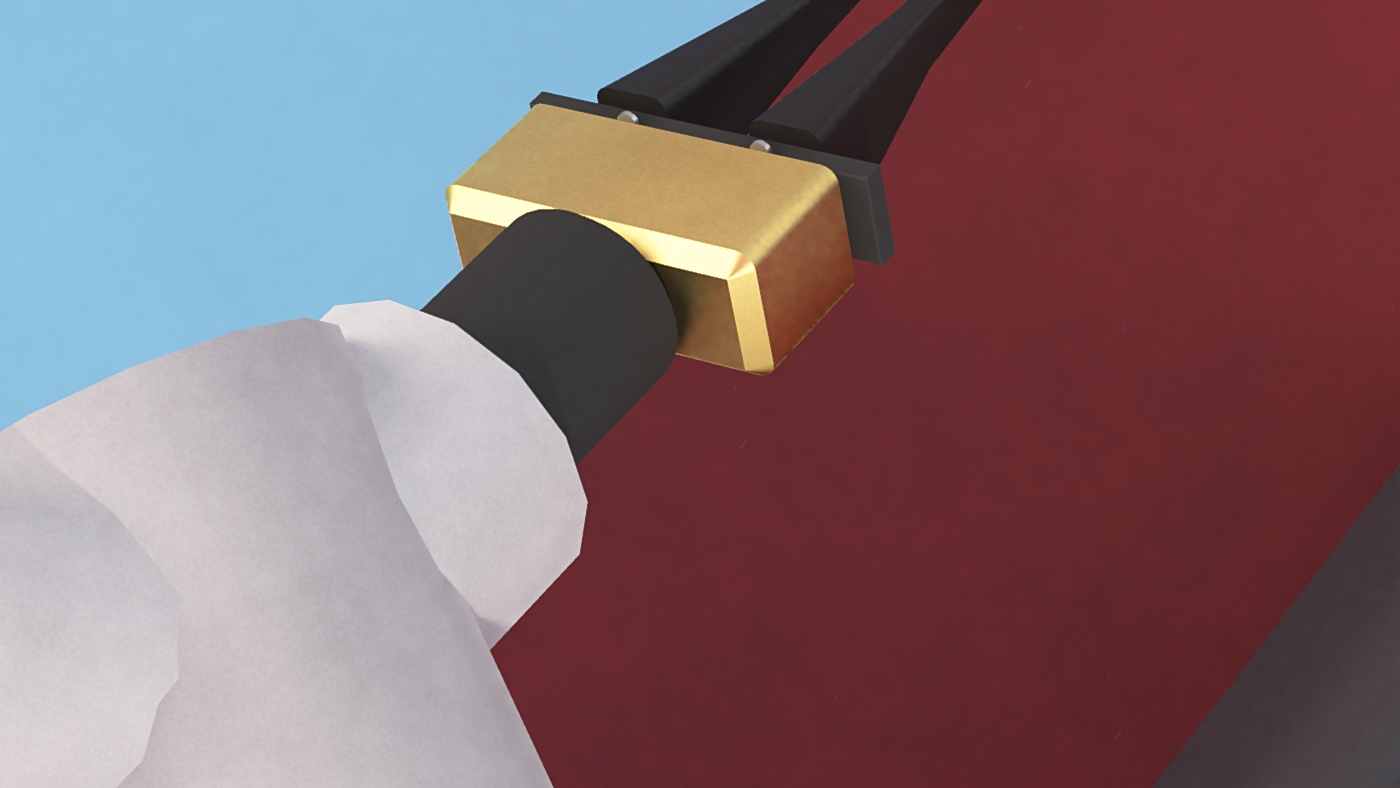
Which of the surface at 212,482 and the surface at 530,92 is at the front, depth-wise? the surface at 212,482
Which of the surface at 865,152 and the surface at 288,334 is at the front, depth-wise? the surface at 288,334
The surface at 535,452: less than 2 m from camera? yes
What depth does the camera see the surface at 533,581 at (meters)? approximately 0.796 m
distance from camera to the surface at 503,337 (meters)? approximately 0.809 m
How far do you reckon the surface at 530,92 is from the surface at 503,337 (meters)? approximately 0.460 m
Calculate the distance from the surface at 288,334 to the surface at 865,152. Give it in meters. approximately 0.171 m
